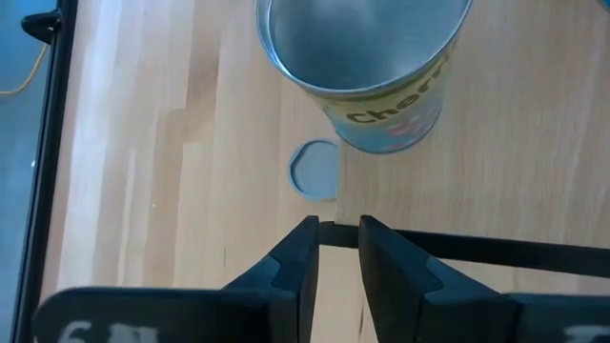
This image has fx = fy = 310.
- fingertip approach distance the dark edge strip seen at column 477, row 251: 21 mm
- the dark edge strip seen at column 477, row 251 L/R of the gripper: Right
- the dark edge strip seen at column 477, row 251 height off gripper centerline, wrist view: 23 mm down
